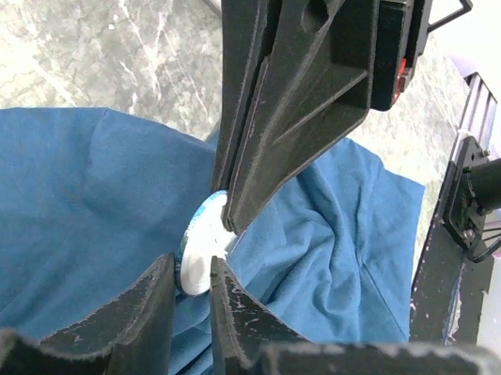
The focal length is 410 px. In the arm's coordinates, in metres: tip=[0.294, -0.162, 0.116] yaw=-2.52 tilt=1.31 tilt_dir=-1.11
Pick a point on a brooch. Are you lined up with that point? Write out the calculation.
Brooch: pixel (204, 252)
Going straight down, the gripper lands at: (192, 265)
Error right in the image: about 0.002 m
Error up in the image: about 0.004 m
Image right, in the arm's axes = (cos(yaw), sin(yaw)) = (cos(-2.52), sin(-2.52)) = (-0.813, -0.582)
Image up, in the arm's axes = (-sin(yaw), cos(yaw)) = (0.582, -0.813)
Move = error right * image right + error up * image up = 0.002 * (-0.813, -0.582) + 0.004 * (0.582, -0.813) = (0.001, -0.004) m
Target = tip + move = (0.294, -0.162) + (0.001, -0.004) = (0.295, -0.166) m
Length of the move = sqrt(0.001^2 + (-0.004)^2) = 0.004 m
Lined up (within 0.02 m)? 0.004 < 0.02, so yes
